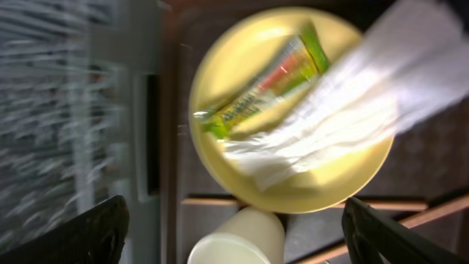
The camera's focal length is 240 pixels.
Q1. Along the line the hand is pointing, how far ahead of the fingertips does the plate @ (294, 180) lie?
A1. 13 cm

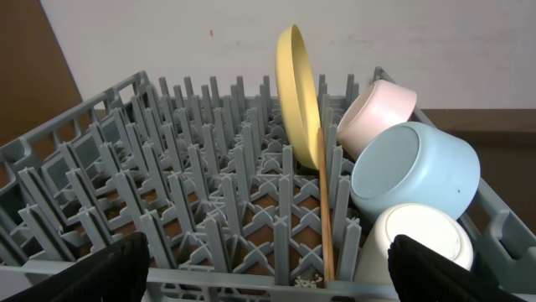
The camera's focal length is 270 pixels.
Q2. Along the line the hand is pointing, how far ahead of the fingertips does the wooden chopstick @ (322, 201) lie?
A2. 16 cm

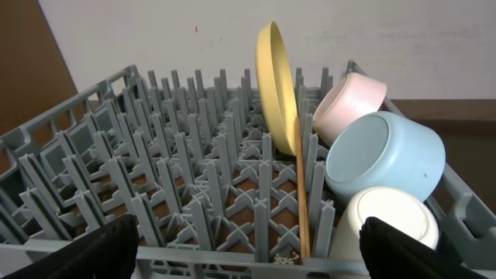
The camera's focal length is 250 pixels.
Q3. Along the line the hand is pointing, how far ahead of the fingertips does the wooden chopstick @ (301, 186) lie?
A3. 16 cm

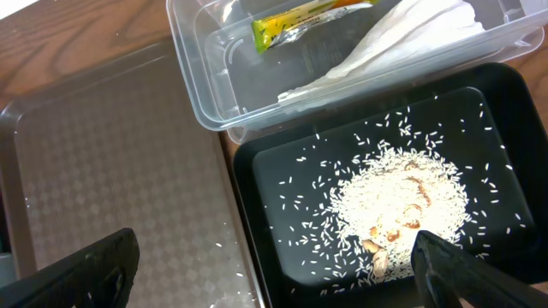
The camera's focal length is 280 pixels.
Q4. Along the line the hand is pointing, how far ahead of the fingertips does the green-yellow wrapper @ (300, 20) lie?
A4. 24 cm

